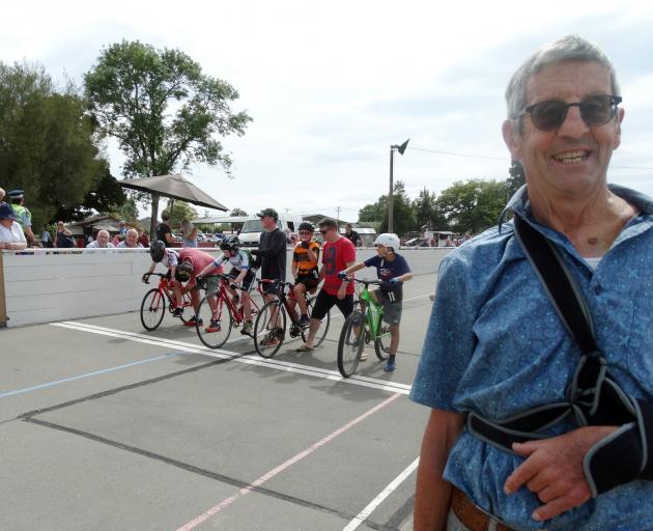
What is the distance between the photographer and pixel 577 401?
103cm

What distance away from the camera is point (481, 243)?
1.24m

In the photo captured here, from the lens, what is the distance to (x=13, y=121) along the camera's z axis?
95.3 ft

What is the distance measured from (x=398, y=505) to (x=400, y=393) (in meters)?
2.56

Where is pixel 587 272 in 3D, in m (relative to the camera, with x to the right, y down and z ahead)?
(0.54, 0.01, 1.11)

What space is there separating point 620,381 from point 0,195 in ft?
31.7

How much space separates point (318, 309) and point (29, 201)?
27523 millimetres

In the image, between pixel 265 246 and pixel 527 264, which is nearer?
pixel 527 264

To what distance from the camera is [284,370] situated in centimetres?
677

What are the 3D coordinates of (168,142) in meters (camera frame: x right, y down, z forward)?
(-11.78, -9.16, 40.03)

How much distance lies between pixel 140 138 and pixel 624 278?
1635 inches

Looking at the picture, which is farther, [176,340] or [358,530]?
[176,340]

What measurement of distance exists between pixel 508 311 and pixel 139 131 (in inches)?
1631

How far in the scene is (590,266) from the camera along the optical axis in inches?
44.1

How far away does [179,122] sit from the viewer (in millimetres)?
39969

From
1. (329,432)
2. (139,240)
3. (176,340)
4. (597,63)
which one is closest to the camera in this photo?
(597,63)

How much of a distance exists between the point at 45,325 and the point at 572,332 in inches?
382

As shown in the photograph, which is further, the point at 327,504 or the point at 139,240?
the point at 139,240

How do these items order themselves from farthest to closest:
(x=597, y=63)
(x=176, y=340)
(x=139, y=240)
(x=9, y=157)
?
(x=9, y=157), (x=139, y=240), (x=176, y=340), (x=597, y=63)

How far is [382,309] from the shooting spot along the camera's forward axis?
284 inches

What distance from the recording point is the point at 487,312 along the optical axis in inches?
45.3

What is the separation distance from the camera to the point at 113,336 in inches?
329

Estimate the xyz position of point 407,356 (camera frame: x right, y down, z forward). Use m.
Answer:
(1.20, 1.33, 7.90)
